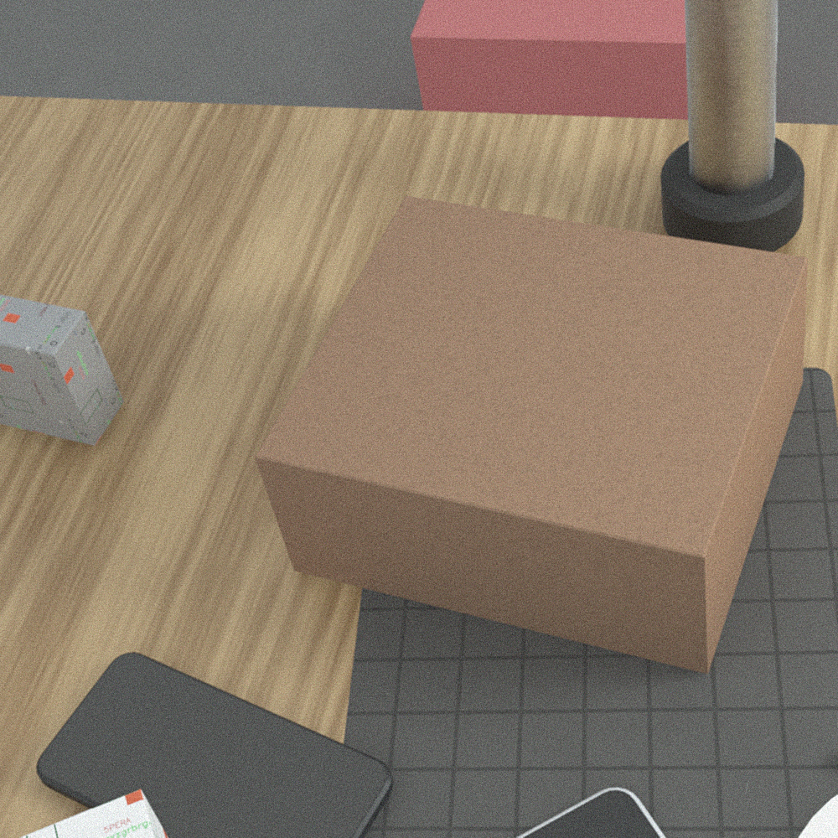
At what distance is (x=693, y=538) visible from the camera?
617 millimetres

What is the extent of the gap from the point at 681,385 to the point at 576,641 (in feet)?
0.391

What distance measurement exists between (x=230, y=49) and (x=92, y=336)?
5.445 ft

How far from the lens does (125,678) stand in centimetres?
70.4

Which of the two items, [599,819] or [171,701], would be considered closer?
[599,819]

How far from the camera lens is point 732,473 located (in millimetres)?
635

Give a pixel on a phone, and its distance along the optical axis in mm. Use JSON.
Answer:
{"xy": [209, 760], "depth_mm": 671}

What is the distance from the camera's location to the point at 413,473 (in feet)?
2.163

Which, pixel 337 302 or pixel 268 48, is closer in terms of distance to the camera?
pixel 337 302

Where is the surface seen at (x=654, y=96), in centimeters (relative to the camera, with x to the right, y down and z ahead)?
(28.5, -38.9, 194.7)

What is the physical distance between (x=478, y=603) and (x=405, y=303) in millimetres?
138

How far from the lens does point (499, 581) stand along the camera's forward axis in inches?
26.71

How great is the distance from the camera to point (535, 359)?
0.691m

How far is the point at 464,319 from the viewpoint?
0.713 meters

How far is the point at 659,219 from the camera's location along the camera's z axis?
0.859 metres

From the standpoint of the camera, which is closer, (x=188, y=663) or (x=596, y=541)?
(x=596, y=541)

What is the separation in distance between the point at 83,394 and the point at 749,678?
34.7cm

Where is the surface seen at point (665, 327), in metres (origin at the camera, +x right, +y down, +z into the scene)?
(0.106, -0.039, 0.692)
